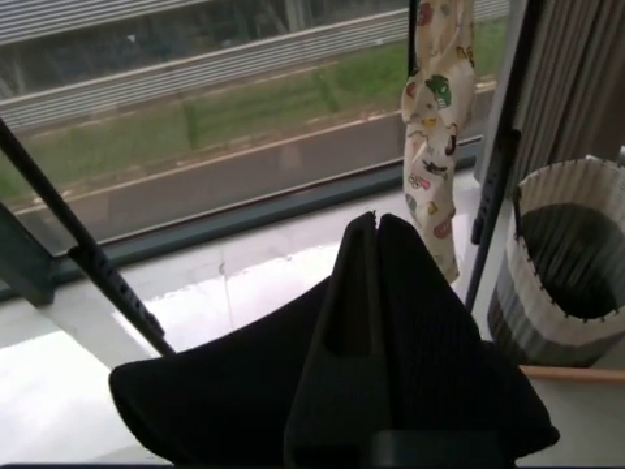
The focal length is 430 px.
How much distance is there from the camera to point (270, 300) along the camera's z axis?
132.5cm

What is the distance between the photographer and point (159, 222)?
155.5cm

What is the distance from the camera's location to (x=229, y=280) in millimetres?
1393

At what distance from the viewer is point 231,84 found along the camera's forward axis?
4.158 ft

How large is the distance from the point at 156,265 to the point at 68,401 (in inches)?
18.40

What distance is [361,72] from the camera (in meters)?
1.328

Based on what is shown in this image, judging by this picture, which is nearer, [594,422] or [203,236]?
[594,422]

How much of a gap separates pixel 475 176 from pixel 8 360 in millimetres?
1674

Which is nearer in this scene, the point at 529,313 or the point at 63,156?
the point at 529,313

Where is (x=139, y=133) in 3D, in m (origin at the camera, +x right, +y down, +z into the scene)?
(-0.517, -0.304, 1.316)

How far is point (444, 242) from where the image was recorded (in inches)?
24.87

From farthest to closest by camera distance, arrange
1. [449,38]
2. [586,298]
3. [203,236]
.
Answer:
1. [203,236]
2. [586,298]
3. [449,38]

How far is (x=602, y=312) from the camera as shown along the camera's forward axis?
1097 mm

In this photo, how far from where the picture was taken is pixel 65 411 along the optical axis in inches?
47.89

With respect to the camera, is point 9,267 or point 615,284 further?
point 9,267

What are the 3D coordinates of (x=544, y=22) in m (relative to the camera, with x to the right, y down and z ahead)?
(0.610, -0.555, 1.071)

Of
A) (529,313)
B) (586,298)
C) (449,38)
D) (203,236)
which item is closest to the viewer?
(449,38)

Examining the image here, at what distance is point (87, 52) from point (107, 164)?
347 mm

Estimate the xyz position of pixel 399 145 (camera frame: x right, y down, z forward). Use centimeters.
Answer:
(31.9, -32.6, 154.3)

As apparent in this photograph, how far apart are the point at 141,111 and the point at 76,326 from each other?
0.716 meters

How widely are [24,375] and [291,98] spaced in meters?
1.159

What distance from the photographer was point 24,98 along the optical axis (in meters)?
1.177

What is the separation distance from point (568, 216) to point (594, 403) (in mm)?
490
